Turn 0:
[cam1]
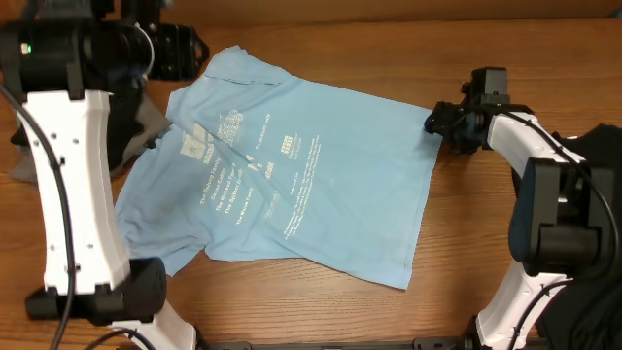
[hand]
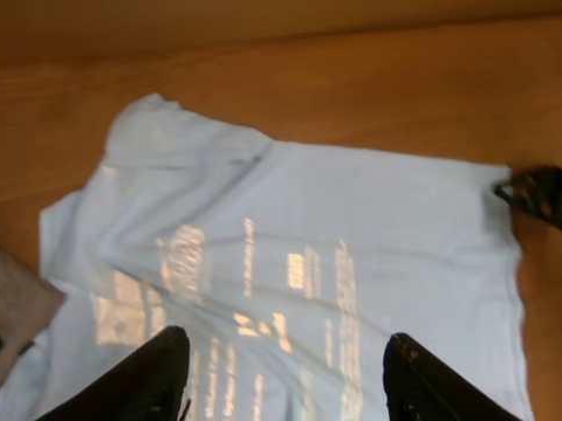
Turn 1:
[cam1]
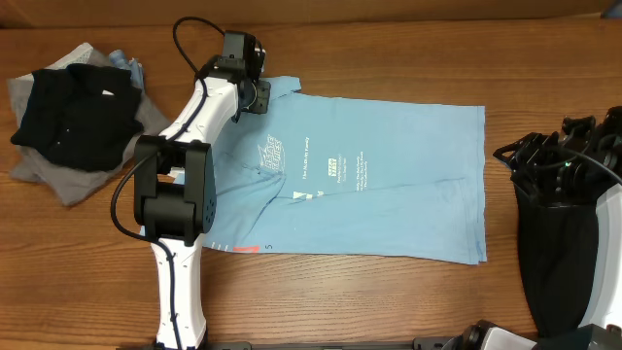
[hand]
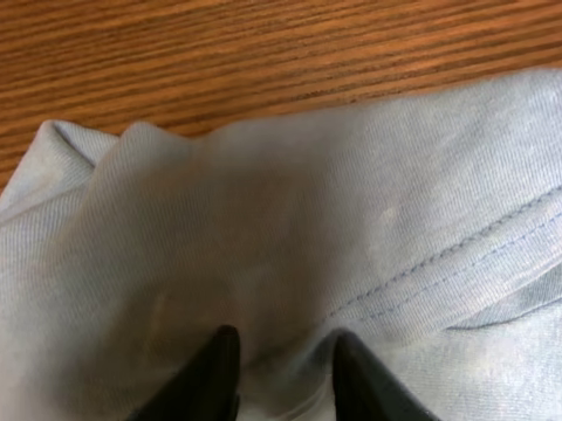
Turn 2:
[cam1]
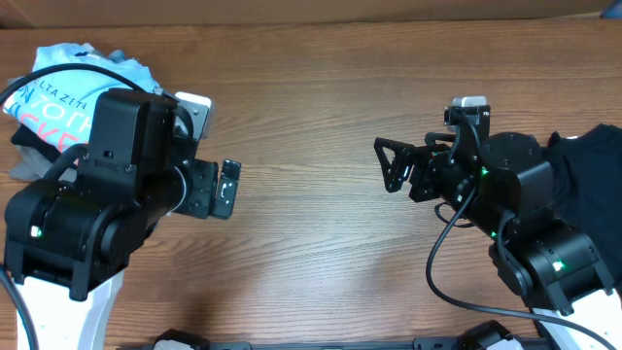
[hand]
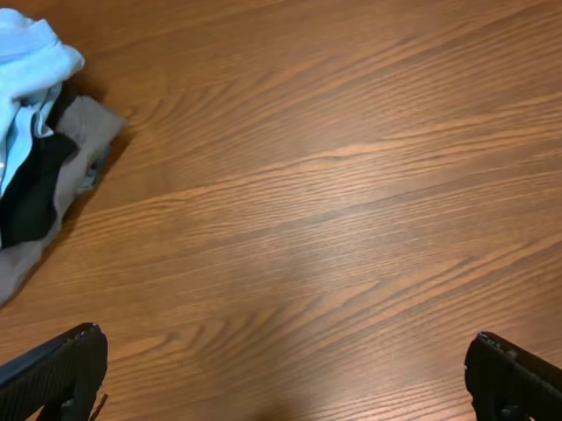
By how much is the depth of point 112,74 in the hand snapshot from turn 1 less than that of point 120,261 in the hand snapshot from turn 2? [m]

0.350 metres.

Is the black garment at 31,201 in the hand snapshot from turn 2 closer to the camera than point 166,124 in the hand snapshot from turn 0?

Yes.

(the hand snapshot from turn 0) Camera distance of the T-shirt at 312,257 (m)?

0.483 metres.

